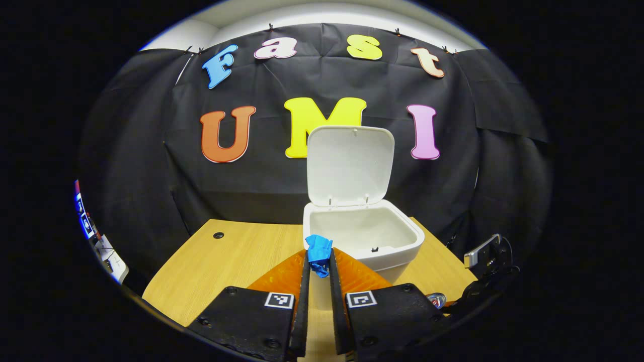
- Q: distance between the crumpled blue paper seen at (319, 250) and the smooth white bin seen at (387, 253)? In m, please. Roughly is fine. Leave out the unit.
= 0.12
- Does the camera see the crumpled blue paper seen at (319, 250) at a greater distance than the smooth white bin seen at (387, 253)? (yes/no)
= no
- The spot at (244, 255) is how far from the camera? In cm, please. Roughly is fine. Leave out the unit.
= 48
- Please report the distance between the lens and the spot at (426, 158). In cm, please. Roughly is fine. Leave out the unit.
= 63
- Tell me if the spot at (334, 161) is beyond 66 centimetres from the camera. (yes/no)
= no
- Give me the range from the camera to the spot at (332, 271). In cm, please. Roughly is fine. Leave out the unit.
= 10
